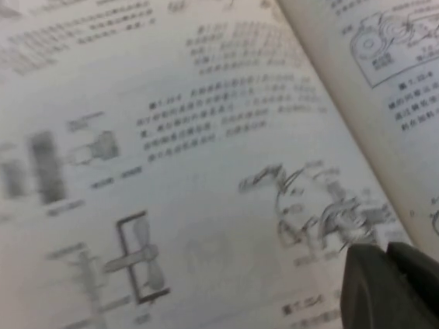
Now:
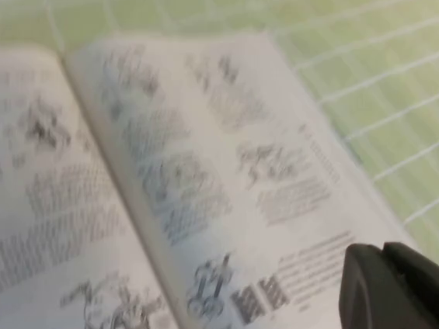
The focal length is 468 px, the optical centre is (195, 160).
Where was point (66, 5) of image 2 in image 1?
out of view
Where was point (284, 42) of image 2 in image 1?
out of view
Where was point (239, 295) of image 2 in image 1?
out of view
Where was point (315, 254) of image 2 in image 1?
out of view
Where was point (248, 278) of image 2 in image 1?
out of view
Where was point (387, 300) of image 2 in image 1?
on the gripper
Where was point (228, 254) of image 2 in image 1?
out of view
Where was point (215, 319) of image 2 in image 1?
out of view
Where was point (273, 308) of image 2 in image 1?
out of view
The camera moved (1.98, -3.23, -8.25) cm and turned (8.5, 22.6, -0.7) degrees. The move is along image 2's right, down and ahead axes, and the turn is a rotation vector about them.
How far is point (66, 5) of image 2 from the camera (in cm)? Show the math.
In image 1: out of view, so can't triangulate
Depth by eye ≈ 42.4 cm
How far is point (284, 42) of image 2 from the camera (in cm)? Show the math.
In image 1: out of view, so can't triangulate
Depth by eye ≈ 49.6 cm
